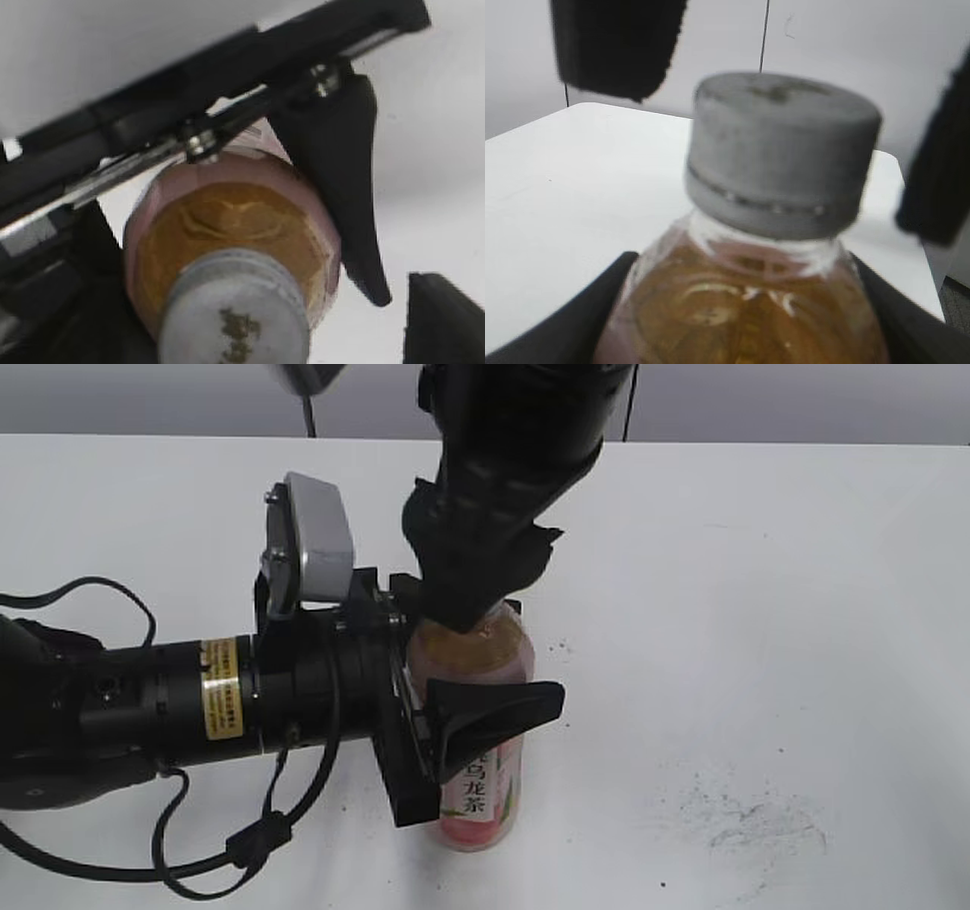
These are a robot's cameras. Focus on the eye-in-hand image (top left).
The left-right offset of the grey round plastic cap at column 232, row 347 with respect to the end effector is 0.007 m to the left.
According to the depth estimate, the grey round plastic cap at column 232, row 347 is 0.103 m from the camera.
